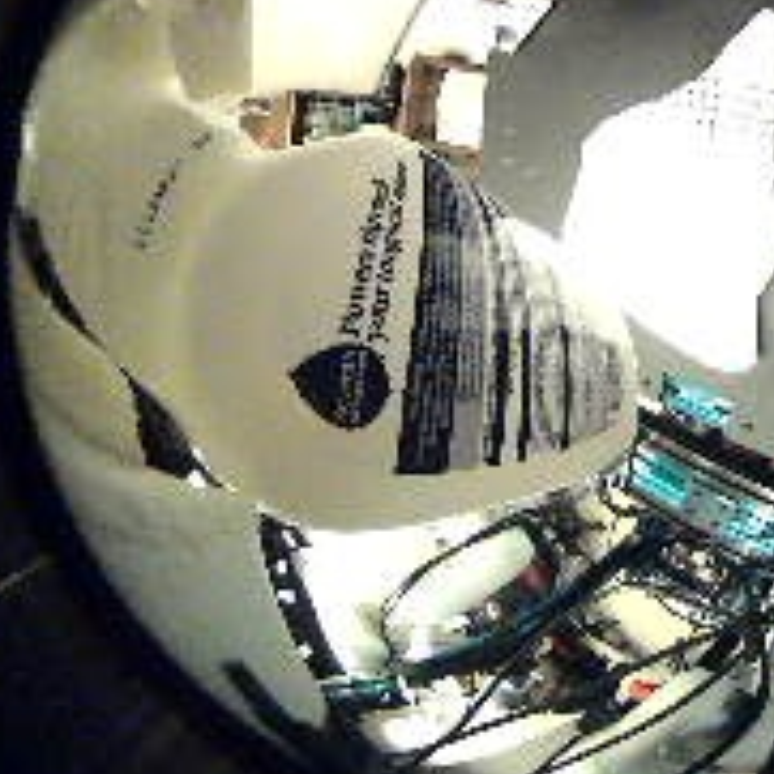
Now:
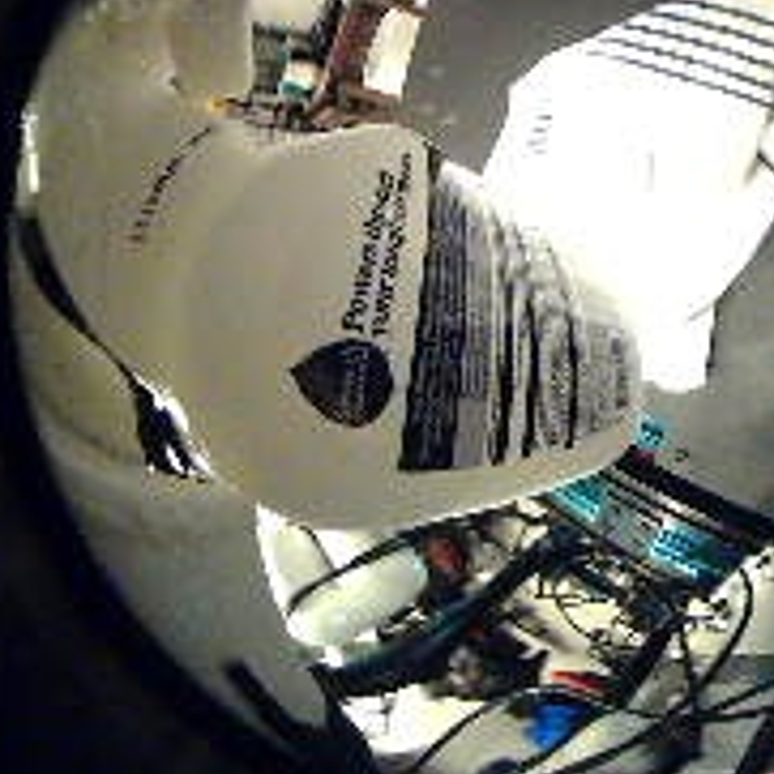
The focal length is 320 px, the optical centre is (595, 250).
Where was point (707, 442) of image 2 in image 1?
[768, 415]
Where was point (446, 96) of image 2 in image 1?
[522, 152]
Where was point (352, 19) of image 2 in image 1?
[415, 80]
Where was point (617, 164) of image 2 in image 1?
[672, 201]
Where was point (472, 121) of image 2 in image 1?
[549, 174]
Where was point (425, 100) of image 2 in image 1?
[503, 156]
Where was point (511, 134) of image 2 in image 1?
[585, 183]
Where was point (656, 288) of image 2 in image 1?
[712, 293]
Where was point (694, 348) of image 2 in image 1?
[745, 336]
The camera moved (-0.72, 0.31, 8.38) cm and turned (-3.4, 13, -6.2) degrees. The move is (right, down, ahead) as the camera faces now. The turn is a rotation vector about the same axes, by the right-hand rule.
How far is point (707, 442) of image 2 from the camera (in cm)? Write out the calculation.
Match in image 1: (768, 415)
Lens distortion: too large to triangulate
Depth by eye ≈ 23.3 cm
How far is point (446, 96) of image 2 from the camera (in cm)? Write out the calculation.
Match in image 1: (522, 152)
Lens distortion: too large to triangulate
Depth by eye ≈ 44.1 cm
